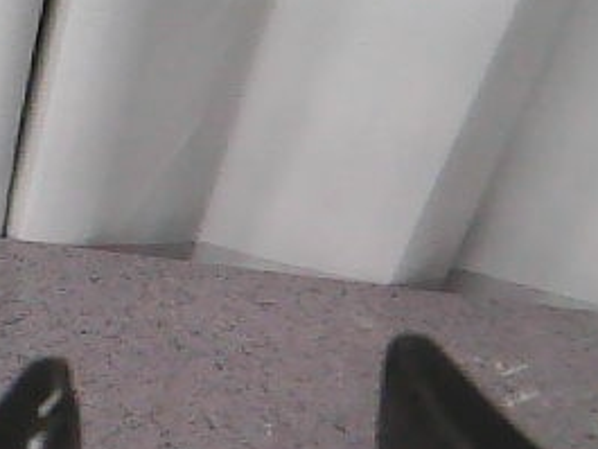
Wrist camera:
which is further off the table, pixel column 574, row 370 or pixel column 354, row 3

pixel column 354, row 3

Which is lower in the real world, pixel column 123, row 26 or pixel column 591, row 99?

pixel column 591, row 99

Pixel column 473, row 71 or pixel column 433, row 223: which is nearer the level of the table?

pixel column 433, row 223

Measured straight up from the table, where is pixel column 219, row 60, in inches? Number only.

5.0

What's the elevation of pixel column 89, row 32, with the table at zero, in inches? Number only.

6.1

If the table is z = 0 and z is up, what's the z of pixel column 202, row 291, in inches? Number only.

0.0

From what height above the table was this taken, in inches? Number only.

18.1

